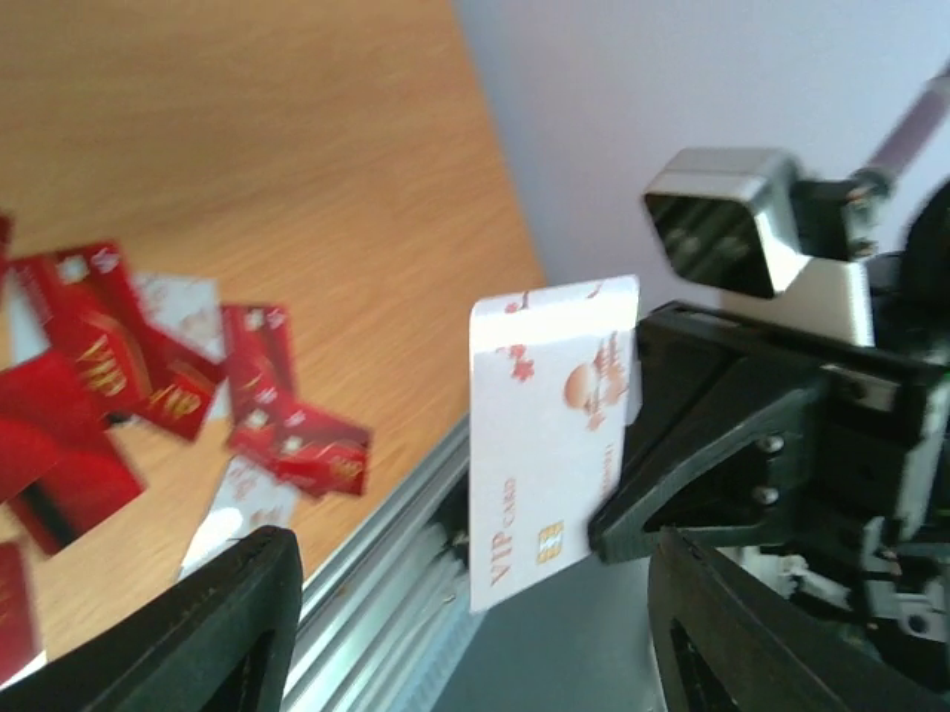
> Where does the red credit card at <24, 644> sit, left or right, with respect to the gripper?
Confirmed: left.
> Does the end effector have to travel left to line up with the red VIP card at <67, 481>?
Yes
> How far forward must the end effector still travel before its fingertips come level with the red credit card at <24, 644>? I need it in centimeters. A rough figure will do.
10 centimeters forward.
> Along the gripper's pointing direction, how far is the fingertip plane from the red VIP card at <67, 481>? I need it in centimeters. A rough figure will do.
About 15 centimeters.
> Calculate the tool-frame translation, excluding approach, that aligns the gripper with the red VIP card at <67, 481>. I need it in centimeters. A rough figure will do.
The gripper should go 20 centimeters left and 11 centimeters down.
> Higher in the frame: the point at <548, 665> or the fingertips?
The fingertips are higher in the frame.
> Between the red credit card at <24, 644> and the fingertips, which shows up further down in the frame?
In the frame, the red credit card at <24, 644> appears further down.
